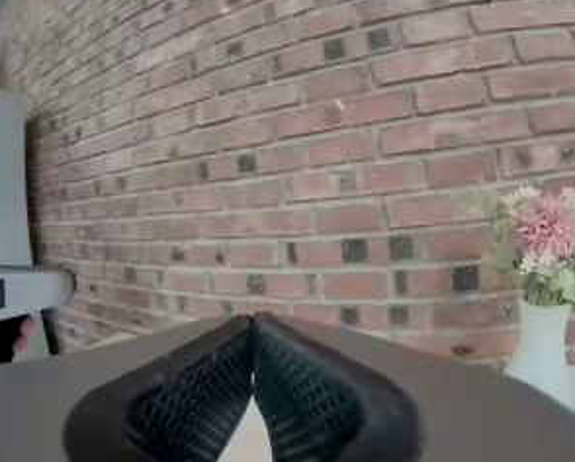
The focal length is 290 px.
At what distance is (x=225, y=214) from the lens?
0.602 m

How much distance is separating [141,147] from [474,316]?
2.563 feet

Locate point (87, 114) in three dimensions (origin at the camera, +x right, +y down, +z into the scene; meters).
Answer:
(-0.594, -0.326, 0.709)

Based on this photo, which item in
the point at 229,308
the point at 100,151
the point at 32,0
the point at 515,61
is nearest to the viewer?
the point at 515,61

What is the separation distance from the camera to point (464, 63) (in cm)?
41.2

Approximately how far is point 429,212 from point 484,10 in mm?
365

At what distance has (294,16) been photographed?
48.1cm

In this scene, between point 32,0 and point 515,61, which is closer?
point 515,61

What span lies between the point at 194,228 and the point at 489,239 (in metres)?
0.566

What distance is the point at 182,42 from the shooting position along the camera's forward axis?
0.567m

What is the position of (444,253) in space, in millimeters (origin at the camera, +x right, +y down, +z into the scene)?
(262, 44, 481)

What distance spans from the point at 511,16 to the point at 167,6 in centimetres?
75.6

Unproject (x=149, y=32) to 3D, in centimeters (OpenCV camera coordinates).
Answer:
(-35.0, -49.9, 59.3)

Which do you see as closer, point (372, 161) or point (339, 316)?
point (372, 161)

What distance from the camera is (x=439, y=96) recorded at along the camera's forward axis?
1.432 feet

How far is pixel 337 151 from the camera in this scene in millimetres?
506

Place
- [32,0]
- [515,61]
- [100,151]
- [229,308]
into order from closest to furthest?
1. [515,61]
2. [229,308]
3. [100,151]
4. [32,0]

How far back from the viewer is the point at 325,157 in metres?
0.515

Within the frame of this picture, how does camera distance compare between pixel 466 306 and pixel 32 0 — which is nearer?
pixel 466 306

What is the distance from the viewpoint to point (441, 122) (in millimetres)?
445

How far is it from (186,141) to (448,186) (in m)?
0.524

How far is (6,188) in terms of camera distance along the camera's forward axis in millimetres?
715

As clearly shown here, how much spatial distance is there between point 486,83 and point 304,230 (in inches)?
15.97
